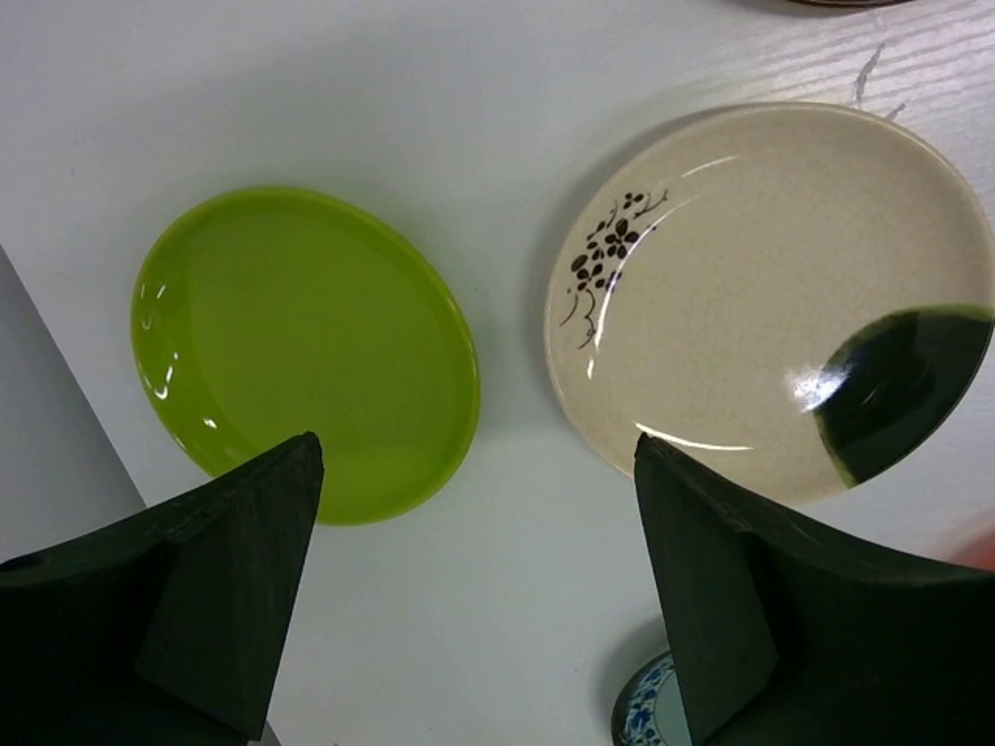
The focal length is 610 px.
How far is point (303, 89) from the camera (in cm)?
22.0
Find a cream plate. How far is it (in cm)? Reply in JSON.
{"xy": [779, 296], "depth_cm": 22.1}
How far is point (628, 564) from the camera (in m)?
0.28
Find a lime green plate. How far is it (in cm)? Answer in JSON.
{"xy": [303, 366], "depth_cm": 26.1}
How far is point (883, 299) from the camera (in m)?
0.22
